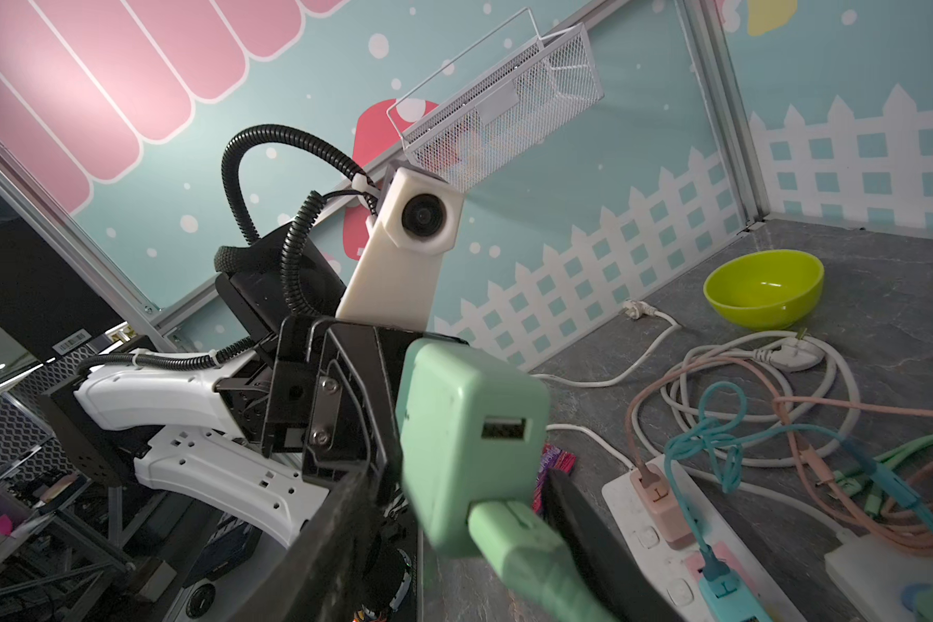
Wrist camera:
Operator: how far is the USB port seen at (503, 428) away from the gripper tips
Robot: Approximately 1.3 inches.
